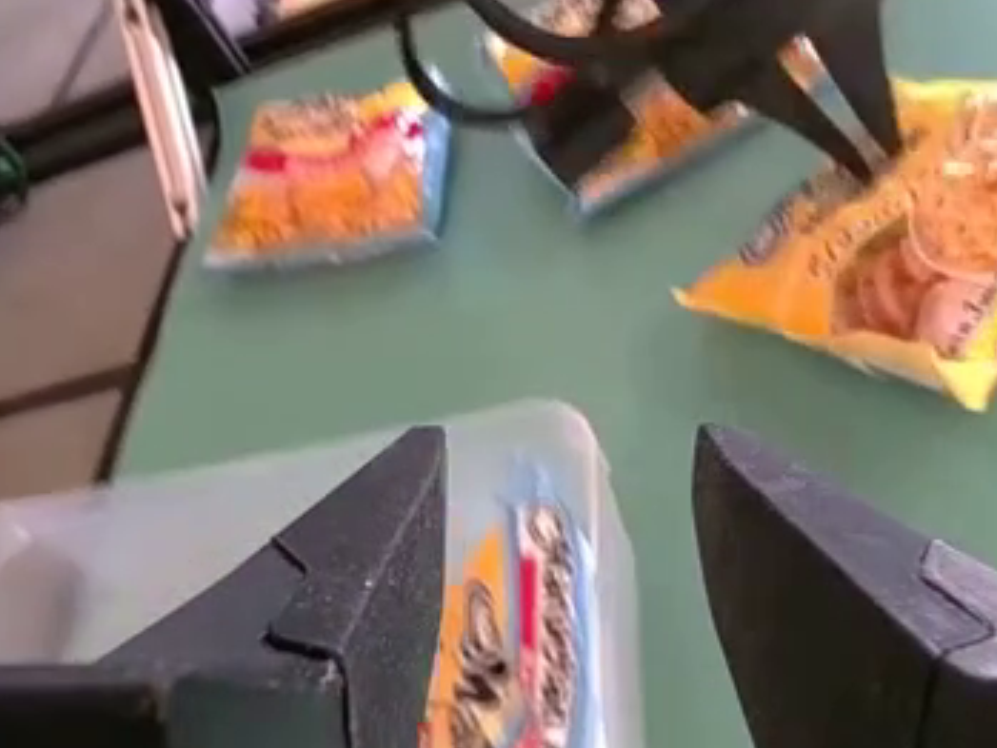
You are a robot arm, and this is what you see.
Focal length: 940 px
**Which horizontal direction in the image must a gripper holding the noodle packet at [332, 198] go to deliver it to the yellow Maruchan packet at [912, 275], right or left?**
Right

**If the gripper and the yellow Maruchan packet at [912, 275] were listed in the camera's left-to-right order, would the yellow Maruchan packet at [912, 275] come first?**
No

